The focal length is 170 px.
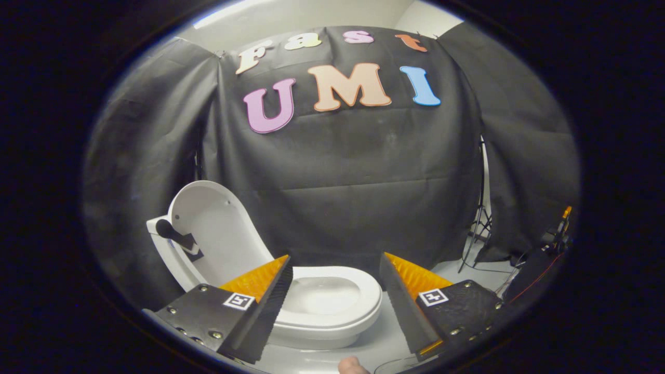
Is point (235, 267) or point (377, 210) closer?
point (235, 267)

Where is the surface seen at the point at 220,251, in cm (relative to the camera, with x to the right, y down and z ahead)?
(-37.0, 21.1, 41.8)

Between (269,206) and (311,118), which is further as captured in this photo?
(269,206)

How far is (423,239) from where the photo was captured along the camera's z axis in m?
0.73

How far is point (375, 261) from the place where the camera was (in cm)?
76.5

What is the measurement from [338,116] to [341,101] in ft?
0.32

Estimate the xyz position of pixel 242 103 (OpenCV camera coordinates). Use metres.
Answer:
(-0.549, -0.605, 0.744)

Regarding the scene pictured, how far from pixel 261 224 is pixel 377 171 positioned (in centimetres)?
66.0

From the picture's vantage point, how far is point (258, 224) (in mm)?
833

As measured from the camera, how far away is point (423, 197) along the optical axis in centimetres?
70.5

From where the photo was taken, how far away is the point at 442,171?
0.69m

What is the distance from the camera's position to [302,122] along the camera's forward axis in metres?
0.73

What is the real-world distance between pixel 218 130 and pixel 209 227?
69.3cm

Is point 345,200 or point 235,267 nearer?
point 235,267

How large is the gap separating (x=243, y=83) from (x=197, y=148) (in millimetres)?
526

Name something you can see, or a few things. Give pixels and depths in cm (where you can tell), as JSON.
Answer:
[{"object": "tank", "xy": [155, 230]}, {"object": "tripod stand", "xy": [480, 223], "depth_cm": 79.0}, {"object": "seat ring", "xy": [364, 307]}, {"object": "white toilet", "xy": [333, 312]}]

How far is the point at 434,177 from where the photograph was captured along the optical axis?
0.69m

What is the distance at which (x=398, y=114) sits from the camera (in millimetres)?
687
